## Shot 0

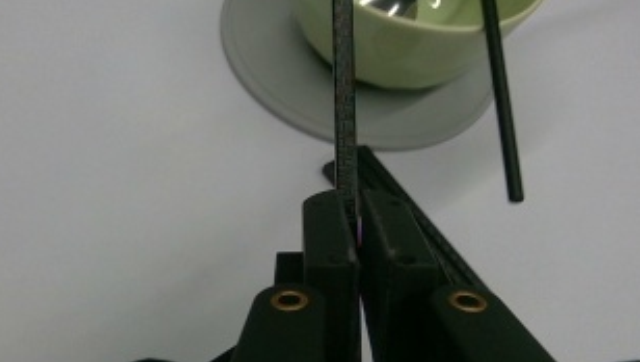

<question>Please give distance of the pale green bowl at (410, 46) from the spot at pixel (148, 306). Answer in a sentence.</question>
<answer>A string stretched from the pale green bowl at (410, 46) to the spot at pixel (148, 306) would measure 14.6 centimeters.</answer>
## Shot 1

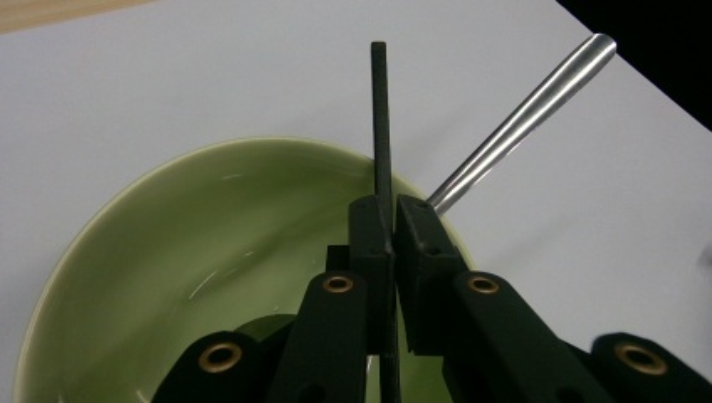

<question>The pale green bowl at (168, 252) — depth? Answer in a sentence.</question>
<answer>The photo places the pale green bowl at (168, 252) at a depth of 12.3 centimeters.</answer>
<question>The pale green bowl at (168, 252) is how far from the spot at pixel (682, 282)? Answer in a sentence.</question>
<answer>The distance separating the spot at pixel (682, 282) and the pale green bowl at (168, 252) is roughly 30.7 centimeters.</answer>
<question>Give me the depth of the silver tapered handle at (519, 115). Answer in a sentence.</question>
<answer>The depth of the silver tapered handle at (519, 115) is 11.9 centimeters.</answer>
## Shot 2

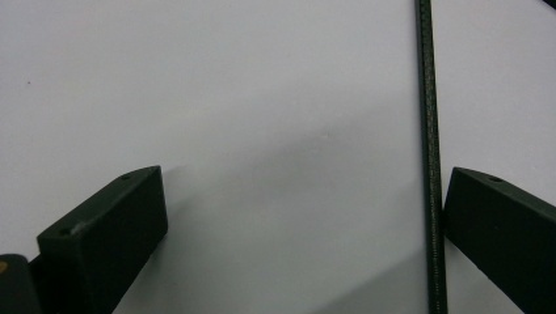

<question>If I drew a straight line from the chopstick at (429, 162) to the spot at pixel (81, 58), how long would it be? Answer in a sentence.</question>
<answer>The distance of the chopstick at (429, 162) from the spot at pixel (81, 58) is about 15.6 centimeters.</answer>
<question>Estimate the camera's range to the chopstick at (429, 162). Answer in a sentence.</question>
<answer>The chopstick at (429, 162) is at a depth of 10.6 centimeters.</answer>
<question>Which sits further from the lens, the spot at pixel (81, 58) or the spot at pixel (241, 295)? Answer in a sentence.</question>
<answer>Comparing how far the spot at pixel (241, 295) and the spot at pixel (81, 58) are from the camera, the farther is the spot at pixel (81, 58).</answer>
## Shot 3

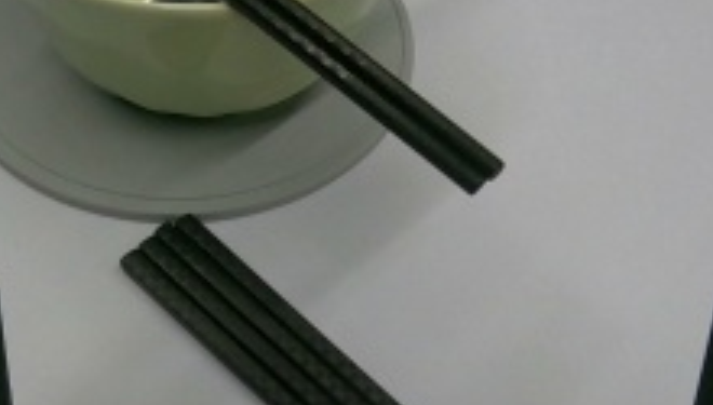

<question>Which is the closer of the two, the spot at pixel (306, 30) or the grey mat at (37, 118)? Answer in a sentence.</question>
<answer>For the spot at pixel (306, 30) versus the grey mat at (37, 118), closer to the camera is the spot at pixel (306, 30).</answer>
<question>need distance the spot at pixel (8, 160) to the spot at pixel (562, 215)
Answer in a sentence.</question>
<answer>In the real scene, the spot at pixel (8, 160) and the spot at pixel (562, 215) are separated by 17.2 centimeters, point to point.</answer>
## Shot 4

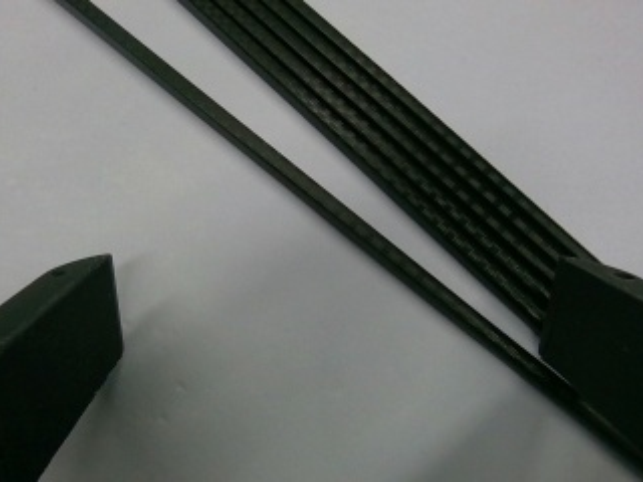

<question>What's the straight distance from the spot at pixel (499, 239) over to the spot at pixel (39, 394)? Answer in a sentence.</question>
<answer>A string stretched from the spot at pixel (499, 239) to the spot at pixel (39, 394) would measure 10.2 centimeters.</answer>
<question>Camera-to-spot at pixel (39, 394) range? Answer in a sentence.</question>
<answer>The distance from the camera to the spot at pixel (39, 394) comes out to 5.8 centimeters.</answer>
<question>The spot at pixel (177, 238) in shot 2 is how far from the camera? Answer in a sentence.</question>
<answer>Measured from the camera, the spot at pixel (177, 238) in shot 2 is 9.8 centimeters away.</answer>
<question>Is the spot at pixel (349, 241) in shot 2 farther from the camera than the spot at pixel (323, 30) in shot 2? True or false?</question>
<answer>false</answer>
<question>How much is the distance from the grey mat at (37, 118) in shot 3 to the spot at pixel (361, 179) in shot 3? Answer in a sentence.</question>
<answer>From the grey mat at (37, 118) in shot 3 to the spot at pixel (361, 179) in shot 3 it is 10.5 centimeters.</answer>
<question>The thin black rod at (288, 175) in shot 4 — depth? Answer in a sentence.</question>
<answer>The camera depth at the thin black rod at (288, 175) in shot 4 is 11.5 centimeters.</answer>
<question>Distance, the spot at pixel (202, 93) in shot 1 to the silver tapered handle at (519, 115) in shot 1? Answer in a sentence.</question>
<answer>The silver tapered handle at (519, 115) in shot 1 lies at a distance from the spot at pixel (202, 93) in shot 1 of about 16.7 centimeters.</answer>
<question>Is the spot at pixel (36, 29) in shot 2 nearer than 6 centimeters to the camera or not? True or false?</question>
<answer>false</answer>
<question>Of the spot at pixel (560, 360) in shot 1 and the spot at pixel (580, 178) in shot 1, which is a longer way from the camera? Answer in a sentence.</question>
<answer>Measured from the camera, the farther of the spot at pixel (560, 360) in shot 1 and the spot at pixel (580, 178) in shot 1 is the spot at pixel (580, 178) in shot 1.</answer>
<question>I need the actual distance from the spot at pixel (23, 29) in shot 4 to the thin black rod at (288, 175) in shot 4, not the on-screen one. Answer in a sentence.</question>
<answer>The Euclidean distance from the spot at pixel (23, 29) in shot 4 to the thin black rod at (288, 175) in shot 4 measures 10.2 centimeters.</answer>
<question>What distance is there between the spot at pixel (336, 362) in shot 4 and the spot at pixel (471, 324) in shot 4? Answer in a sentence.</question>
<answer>The distance of the spot at pixel (336, 362) in shot 4 from the spot at pixel (471, 324) in shot 4 is about 3.3 centimeters.</answer>
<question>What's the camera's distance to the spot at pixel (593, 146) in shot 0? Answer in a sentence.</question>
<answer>From the lens, the spot at pixel (593, 146) in shot 0 is about 24.5 centimeters away.</answer>
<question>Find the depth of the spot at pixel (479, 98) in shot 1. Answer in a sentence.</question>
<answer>Looking through the camera, the spot at pixel (479, 98) in shot 1 is about 26.5 centimeters away.</answer>
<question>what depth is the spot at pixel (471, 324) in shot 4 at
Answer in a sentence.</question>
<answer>The spot at pixel (471, 324) in shot 4 sits 10.3 centimeters from the camera.</answer>
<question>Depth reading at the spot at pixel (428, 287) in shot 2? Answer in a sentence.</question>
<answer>The spot at pixel (428, 287) in shot 2 appears at a camera distance of 9.1 centimeters.</answer>
